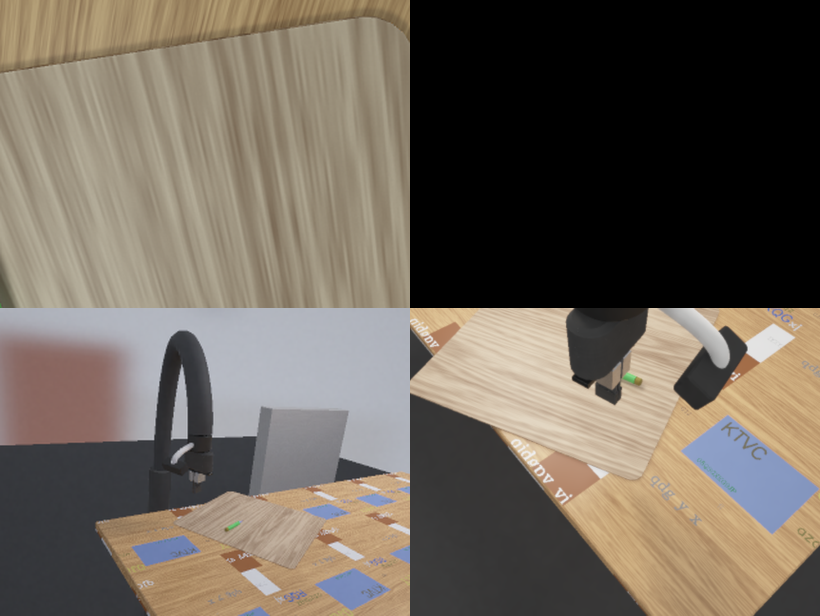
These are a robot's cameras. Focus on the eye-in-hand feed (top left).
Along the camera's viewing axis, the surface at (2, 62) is 17.9 cm out.
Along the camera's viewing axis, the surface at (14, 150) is 18.7 cm out.
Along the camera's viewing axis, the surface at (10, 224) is 19.7 cm out.
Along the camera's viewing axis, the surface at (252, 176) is 18.1 cm out.
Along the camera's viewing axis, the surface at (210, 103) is 17.4 cm out.
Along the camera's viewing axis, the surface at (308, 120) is 17.2 cm out.
